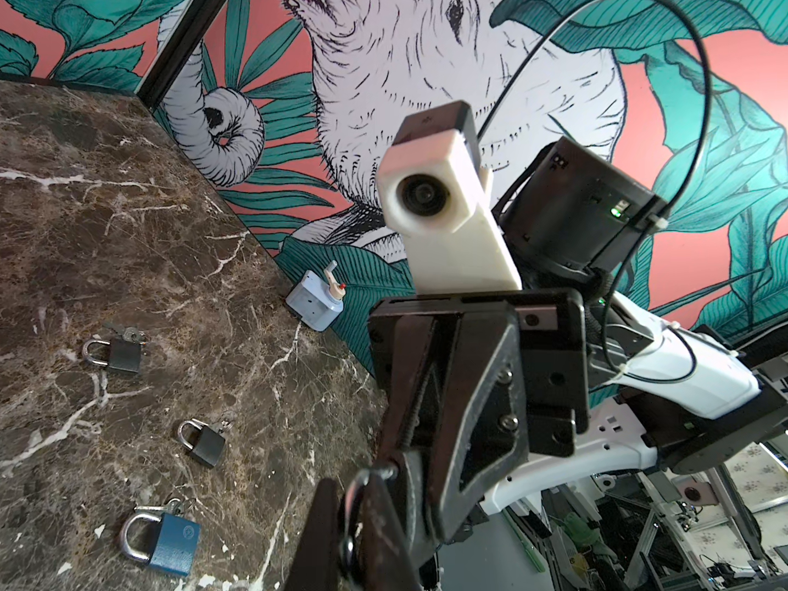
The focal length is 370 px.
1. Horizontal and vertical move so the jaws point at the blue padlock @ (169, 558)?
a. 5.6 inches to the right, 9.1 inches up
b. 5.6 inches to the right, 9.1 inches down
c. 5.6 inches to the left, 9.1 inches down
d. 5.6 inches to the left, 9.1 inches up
c. 5.6 inches to the left, 9.1 inches down
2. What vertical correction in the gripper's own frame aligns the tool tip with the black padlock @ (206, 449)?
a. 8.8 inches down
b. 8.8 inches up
a. 8.8 inches down
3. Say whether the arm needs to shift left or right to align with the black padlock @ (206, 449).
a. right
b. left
b. left
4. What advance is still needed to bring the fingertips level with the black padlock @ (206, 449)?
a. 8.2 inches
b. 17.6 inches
a. 8.2 inches
